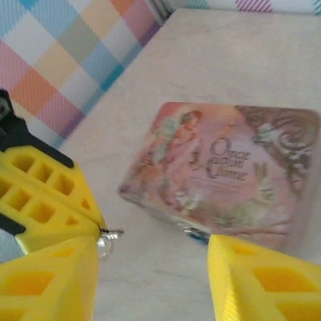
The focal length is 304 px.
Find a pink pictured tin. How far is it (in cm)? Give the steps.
Pixel: (228, 167)
Edge pixels: (142, 149), (310, 183)
Size in the image = √((310 − 142)² + (183 − 149)²) = 171 px
Actual size ≈ 23.8 cm
Distance from the camera = focal length × actual size / size in the image = 304 × 23.8 / 171 = 42.3 cm
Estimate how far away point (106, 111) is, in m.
0.74
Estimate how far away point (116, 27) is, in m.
0.82
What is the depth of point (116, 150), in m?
0.64
